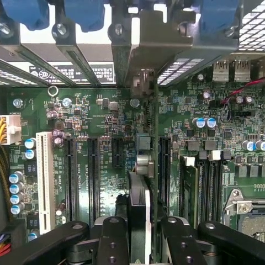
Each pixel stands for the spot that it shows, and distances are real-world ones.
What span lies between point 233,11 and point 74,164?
16.0cm

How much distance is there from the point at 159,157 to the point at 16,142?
124mm

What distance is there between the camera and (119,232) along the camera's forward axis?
0.094 meters

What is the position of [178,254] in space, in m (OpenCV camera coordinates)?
(0.016, 0.043, 0.076)

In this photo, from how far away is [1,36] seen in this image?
0.077 m

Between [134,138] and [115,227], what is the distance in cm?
9.9

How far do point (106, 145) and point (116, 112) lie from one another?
31 millimetres

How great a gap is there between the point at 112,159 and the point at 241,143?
0.383 ft

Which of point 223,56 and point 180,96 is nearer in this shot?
point 223,56

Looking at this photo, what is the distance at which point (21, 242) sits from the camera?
0.585ft

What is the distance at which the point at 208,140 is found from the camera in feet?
0.637

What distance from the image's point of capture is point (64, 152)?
186mm

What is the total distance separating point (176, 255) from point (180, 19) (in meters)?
0.083

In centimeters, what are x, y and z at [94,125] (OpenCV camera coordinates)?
(-3.3, -0.6, 18.9)

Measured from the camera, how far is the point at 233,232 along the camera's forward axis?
0.312 feet

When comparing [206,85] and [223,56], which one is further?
[206,85]

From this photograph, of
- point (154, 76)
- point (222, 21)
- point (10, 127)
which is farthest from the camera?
point (10, 127)

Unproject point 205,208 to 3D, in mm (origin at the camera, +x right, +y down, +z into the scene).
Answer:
(66, 69, 197)

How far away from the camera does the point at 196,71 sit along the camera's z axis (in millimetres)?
127

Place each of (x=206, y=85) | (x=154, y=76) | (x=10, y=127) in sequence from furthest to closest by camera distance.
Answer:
(x=206, y=85) > (x=10, y=127) > (x=154, y=76)

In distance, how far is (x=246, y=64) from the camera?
175 mm

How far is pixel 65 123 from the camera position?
0.187m

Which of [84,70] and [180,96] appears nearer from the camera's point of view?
[84,70]
